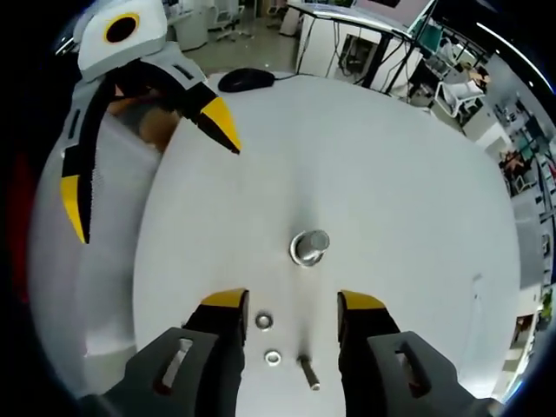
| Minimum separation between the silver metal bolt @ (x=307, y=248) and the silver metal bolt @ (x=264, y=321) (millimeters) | 63 millimetres |
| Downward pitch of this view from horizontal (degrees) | 69° |
